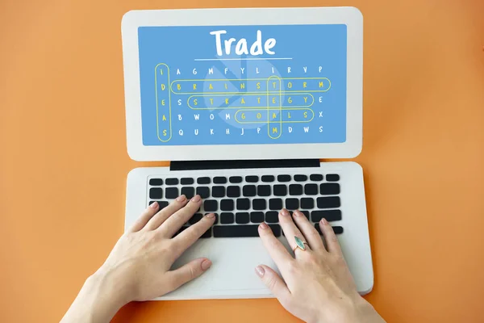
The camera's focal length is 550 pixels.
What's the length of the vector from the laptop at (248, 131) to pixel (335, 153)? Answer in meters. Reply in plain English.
Somewhere around 0.120 m.
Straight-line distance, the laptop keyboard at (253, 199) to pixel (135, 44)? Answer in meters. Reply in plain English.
Looks like 0.253 m.
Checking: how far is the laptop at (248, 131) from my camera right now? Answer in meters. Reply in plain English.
Approximately 0.732 m.
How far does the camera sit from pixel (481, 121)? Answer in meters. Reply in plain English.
0.766 m, roughly.
